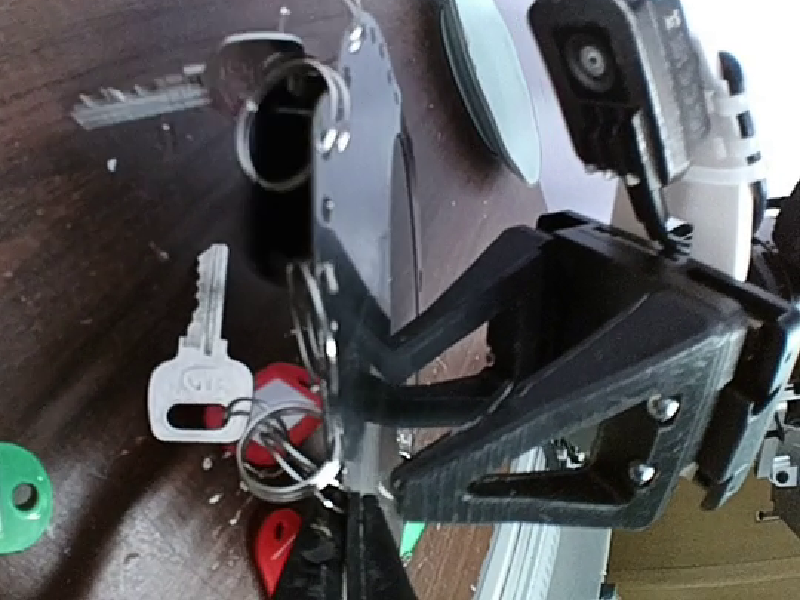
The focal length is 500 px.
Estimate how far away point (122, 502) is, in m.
0.095
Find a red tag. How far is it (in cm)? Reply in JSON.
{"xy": [277, 532], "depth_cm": 12.9}
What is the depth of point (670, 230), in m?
0.117
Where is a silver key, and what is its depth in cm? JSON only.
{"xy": [202, 377], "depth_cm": 11.8}
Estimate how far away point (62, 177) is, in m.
0.098
